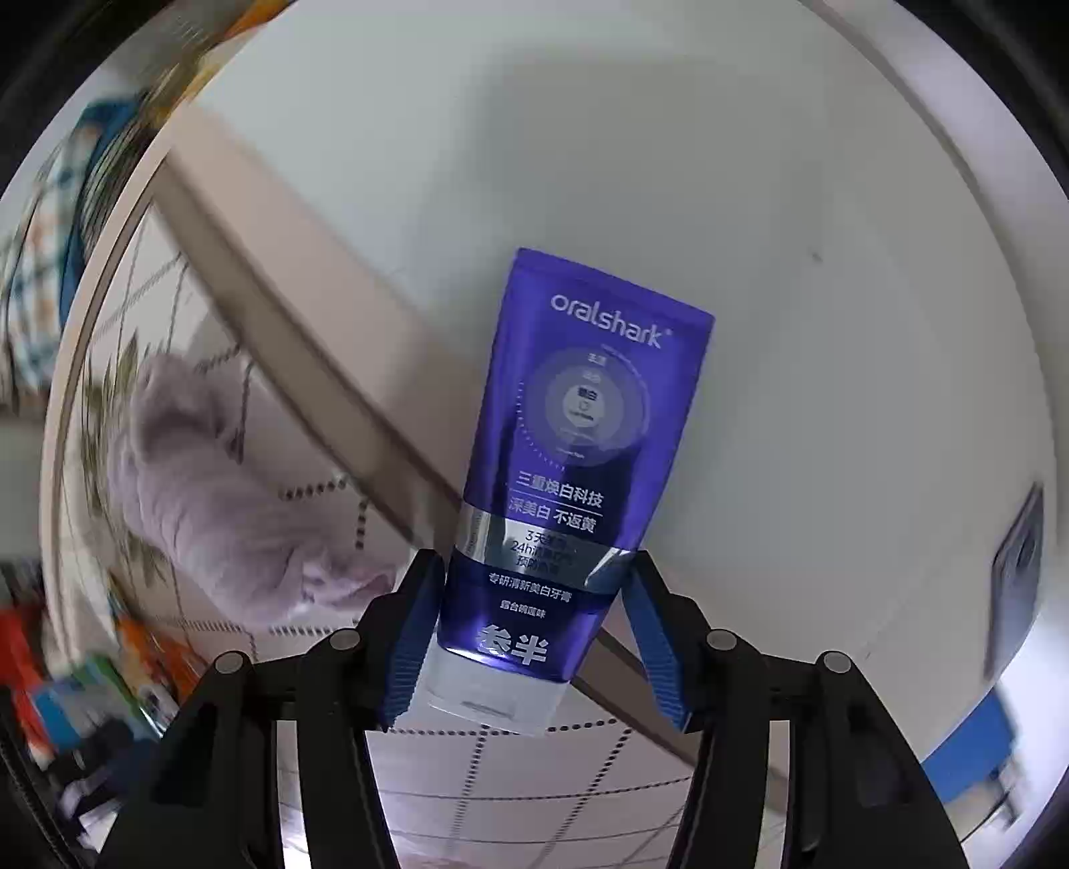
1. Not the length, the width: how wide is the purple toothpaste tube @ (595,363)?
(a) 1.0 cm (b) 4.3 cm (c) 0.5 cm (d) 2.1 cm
(b) 4.3 cm
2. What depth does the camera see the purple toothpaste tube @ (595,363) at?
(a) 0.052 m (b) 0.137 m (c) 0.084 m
(c) 0.084 m
